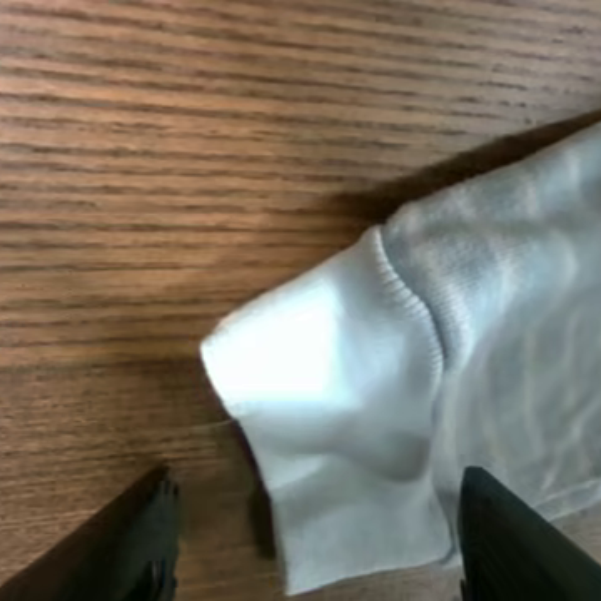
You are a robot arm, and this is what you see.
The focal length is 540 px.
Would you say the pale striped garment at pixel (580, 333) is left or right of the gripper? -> Right.
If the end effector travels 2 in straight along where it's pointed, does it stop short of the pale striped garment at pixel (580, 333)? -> No.
